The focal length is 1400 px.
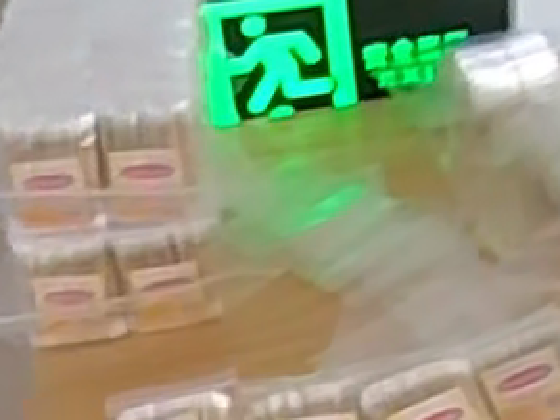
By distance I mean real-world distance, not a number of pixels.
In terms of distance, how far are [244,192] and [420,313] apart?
0.17 metres

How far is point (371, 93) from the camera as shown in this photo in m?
1.01

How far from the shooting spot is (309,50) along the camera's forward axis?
989 mm

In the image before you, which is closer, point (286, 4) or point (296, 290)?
point (296, 290)

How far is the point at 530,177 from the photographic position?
876 mm

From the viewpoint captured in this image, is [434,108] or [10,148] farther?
[434,108]

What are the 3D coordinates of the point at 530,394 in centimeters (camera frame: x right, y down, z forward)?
(12.2, 9.0, 68.3)

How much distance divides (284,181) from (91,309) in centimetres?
18.1

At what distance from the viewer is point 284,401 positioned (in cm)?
69.7

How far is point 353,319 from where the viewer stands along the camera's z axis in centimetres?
82.9

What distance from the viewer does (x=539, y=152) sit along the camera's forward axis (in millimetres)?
877

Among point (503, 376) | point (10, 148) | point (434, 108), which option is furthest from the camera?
point (434, 108)

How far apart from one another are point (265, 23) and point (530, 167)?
22.1 centimetres

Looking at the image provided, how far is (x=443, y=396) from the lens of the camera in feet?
2.22

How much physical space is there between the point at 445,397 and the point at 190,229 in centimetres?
20.3

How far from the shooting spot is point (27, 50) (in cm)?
83.0

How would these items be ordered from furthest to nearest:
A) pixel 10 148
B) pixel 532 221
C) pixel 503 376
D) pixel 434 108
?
pixel 434 108 > pixel 532 221 > pixel 10 148 > pixel 503 376

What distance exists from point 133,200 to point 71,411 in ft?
0.43

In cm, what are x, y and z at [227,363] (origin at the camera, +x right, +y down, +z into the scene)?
(-3.2, 9.2, 84.7)

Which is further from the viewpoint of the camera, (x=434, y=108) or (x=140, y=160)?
(x=434, y=108)

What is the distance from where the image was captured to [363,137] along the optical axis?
3.398 feet

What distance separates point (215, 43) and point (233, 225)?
14.7cm

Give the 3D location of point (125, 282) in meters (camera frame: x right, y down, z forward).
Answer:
(-0.090, 0.042, 0.822)
